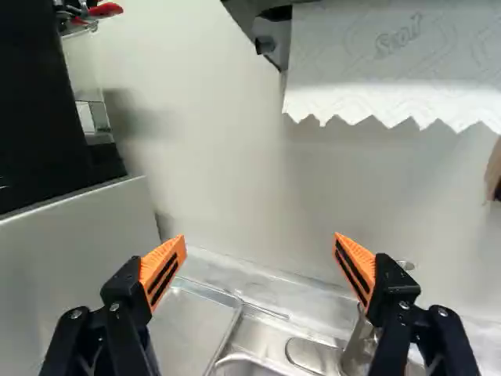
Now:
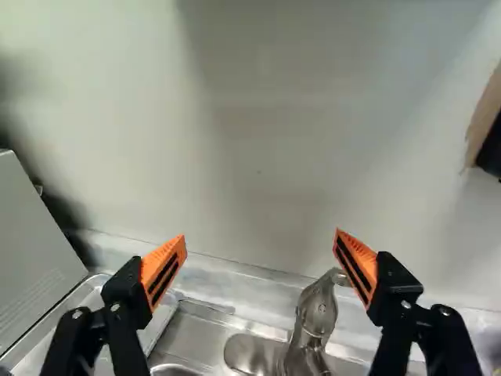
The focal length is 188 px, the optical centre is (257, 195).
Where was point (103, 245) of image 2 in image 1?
hidden
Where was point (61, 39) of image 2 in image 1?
[194, 107]
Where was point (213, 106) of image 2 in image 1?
[295, 153]
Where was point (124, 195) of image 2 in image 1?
[210, 213]
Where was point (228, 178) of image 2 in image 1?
[298, 203]
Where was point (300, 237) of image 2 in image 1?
hidden
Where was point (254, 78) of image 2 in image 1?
[328, 138]
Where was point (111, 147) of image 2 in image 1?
[210, 177]
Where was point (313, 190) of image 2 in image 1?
[366, 214]
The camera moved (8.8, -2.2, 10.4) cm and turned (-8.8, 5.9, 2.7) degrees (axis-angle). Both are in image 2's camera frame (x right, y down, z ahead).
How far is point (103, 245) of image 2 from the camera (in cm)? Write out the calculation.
In image 1: hidden, so can't triangulate
Depth by eye ≈ 43.1 cm
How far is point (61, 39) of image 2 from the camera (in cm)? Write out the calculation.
In image 1: (194, 107)
Lens distortion: too large to triangulate
Depth by eye ≈ 24.2 cm
